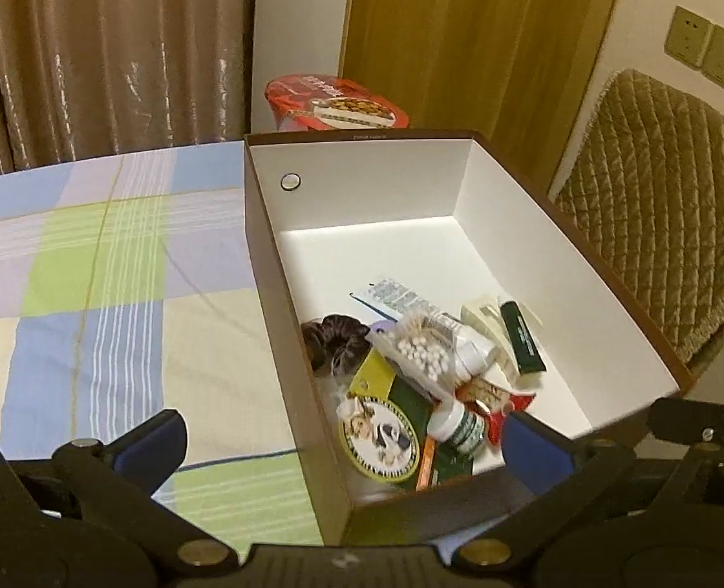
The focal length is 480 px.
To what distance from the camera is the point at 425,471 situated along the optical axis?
29.6cm

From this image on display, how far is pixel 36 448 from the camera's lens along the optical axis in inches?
11.03

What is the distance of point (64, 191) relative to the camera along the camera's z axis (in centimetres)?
49.5

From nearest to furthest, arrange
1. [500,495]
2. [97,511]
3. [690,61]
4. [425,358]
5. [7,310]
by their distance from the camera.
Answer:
[97,511]
[500,495]
[425,358]
[7,310]
[690,61]

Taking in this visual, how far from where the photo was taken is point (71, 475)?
7.3 centimetres

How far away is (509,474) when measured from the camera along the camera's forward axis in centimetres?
22.0

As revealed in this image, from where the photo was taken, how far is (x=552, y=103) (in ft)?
2.597

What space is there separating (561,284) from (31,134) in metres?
1.506

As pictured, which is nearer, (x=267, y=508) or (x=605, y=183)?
(x=267, y=508)

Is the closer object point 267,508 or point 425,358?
point 267,508

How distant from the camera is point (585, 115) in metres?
0.811

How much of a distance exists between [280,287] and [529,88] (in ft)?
2.230

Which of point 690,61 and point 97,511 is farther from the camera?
point 690,61

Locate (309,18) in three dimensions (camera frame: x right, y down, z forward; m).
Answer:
(-0.085, -0.469, 0.723)

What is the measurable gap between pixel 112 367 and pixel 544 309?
36.9cm

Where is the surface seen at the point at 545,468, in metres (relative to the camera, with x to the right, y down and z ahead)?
(0.045, 0.042, 0.105)

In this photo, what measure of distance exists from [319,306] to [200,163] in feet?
0.923

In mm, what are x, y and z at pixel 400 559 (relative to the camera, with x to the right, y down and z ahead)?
(5, 36, 58)

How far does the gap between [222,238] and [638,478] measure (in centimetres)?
44.6

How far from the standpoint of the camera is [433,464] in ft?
0.990

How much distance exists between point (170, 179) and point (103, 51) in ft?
3.226

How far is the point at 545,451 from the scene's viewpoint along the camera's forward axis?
0.106 metres

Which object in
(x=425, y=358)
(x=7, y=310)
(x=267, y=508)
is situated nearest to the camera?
(x=267, y=508)
